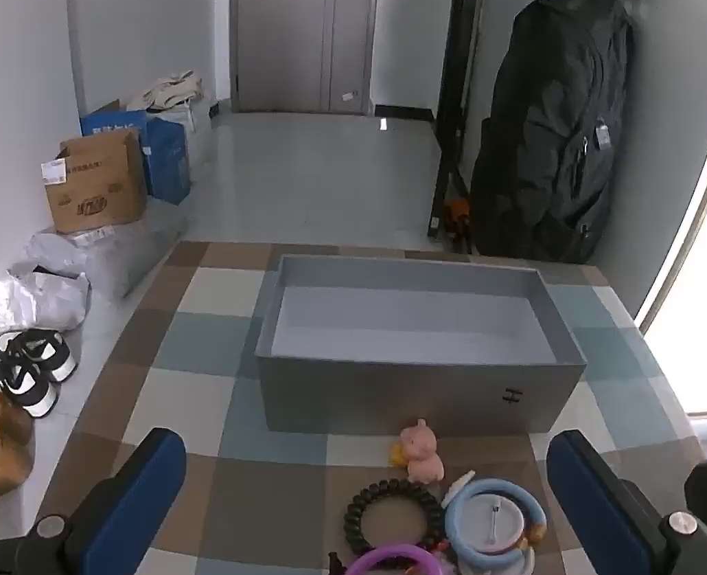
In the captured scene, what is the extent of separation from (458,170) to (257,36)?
60.35 inches

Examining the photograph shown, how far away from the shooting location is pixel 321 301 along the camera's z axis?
0.298 m

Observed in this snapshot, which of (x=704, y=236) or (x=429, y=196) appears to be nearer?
(x=704, y=236)

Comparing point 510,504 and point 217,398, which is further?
point 217,398

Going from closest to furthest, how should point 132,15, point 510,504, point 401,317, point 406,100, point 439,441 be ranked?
1. point 510,504
2. point 439,441
3. point 401,317
4. point 132,15
5. point 406,100

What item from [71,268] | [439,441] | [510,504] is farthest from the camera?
[71,268]

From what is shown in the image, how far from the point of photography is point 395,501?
20.4 centimetres

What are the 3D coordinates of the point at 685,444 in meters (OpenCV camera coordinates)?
(0.242, 0.109, 0.222)

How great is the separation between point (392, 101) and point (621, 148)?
2.078m

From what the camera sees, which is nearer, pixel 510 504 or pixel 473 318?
pixel 510 504

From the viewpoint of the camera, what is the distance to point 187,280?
13.70 inches

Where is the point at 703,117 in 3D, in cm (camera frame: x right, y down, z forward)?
(37.5, -19.4, 31.4)

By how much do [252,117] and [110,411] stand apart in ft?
7.838

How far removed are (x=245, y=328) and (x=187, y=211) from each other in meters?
1.175

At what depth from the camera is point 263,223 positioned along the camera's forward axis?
1.291 meters

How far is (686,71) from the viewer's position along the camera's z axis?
32.5 centimetres

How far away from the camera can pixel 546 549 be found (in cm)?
17.6

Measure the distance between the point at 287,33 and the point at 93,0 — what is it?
53.15 inches

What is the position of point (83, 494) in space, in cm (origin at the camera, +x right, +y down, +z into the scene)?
(-15.5, 11.4, 18.3)

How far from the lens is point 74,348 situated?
81.3cm

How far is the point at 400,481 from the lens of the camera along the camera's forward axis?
0.207m

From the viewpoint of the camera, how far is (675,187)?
1.240 ft

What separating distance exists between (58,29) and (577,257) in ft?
4.541
